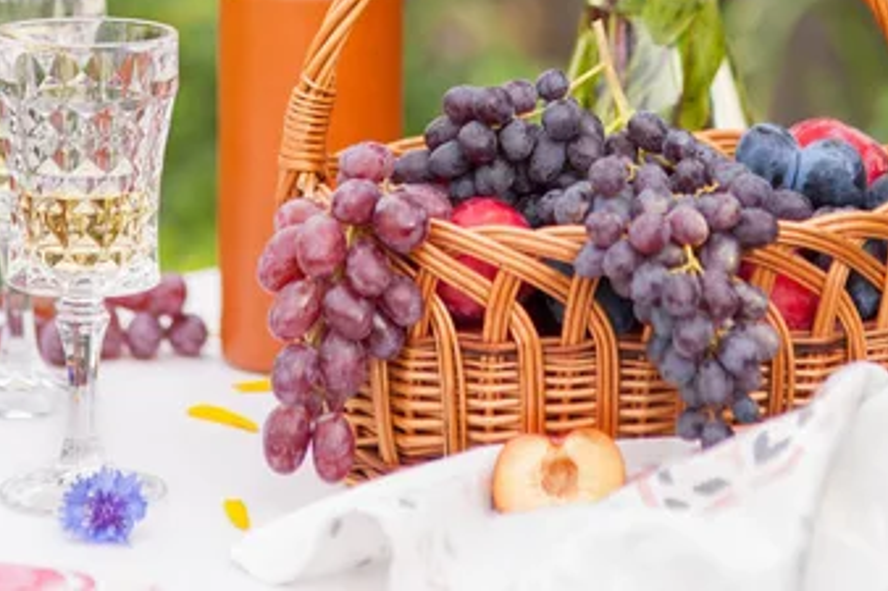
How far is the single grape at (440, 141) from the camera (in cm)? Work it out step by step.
Edge pixels: (439, 116), (447, 174)
Physical size ≈ 2.4 cm
Apparent size = √((447 - 439)² + (174 - 116)²) = 59 px
Focal length ≈ 5450 px
Depth = focal length · physical size / apparent size = 5450 · 2.4 / 59 = 221.7 cm
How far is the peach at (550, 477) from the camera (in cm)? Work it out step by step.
Edge pixels: (490, 480), (624, 458)
Physical size ≈ 5.3 cm
Apparent size = √((624 - 490)² + (480 - 458)²) = 136 px
Depth = focal length · physical size / apparent size = 5450 · 5.3 / 136 = 212.4 cm
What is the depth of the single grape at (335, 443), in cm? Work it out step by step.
Edge pixels: (333, 412), (333, 484)
Physical size ≈ 2.8 cm
Apparent size = 484 - 412 = 72 px
Depth = focal length · physical size / apparent size = 5450 · 2.8 / 72 = 211.9 cm
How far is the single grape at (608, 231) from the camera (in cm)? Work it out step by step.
Edge pixels: (586, 228), (629, 228)
Physical size ≈ 1.7 cm
Apparent size = 629 - 586 = 43 px
Depth = focal length · physical size / apparent size = 5450 · 1.7 / 43 = 215.5 cm
